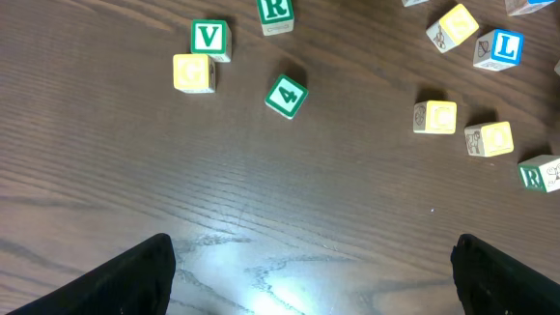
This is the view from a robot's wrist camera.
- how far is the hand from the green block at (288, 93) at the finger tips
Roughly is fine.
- 0.20 metres
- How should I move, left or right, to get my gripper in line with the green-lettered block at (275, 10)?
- left
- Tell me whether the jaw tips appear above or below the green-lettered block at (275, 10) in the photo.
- below
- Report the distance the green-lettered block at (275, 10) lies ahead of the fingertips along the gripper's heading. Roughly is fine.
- 0.23 metres
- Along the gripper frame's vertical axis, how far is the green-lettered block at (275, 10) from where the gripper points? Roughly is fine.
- up 0.05 metres
